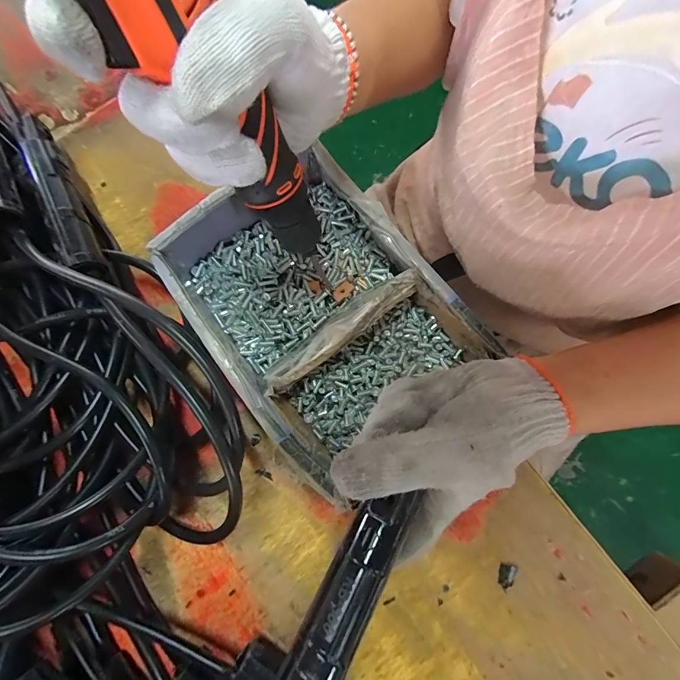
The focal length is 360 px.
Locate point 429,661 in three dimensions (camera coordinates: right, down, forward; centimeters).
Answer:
(7.0, 25.0, 27.8)

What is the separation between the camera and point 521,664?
276 millimetres

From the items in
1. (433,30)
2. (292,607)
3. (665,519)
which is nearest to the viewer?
(433,30)

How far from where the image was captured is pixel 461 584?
0.938ft

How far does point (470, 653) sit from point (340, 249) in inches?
13.56

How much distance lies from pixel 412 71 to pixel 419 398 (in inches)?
9.31

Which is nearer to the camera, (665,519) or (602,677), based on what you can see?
(602,677)

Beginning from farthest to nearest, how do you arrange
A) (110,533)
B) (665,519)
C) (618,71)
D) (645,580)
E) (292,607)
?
(665,519) > (645,580) > (292,607) > (110,533) > (618,71)

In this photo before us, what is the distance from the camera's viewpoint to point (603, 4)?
0.149 metres

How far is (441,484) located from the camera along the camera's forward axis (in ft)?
0.621

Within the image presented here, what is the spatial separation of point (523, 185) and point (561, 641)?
337mm

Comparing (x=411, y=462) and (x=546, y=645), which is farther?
(x=546, y=645)

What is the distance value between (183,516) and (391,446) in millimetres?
210

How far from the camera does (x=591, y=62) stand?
0.528 feet

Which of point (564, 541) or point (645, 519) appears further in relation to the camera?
point (645, 519)

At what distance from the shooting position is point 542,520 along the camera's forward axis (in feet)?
0.964

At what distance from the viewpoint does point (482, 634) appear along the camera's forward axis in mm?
279

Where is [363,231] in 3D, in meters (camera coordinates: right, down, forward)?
(0.021, -0.099, 0.327)

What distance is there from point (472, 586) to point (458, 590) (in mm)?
12

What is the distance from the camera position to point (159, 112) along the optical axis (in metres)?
0.144

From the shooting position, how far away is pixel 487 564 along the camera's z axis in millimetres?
289

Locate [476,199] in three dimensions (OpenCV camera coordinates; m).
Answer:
(0.075, -0.077, 0.197)

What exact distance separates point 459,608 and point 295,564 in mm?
134
